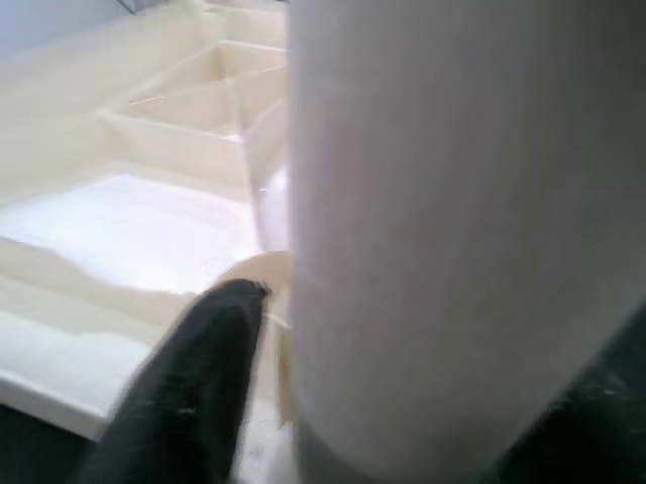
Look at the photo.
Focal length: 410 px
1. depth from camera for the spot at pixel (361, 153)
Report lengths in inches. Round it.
3 inches.
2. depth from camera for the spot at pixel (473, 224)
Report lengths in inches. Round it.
3 inches.
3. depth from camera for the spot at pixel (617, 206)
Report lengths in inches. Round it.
3 inches.
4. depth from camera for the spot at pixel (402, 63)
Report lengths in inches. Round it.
3 inches.
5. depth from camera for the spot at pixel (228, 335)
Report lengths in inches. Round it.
3 inches.
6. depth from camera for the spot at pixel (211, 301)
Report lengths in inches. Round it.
3 inches.
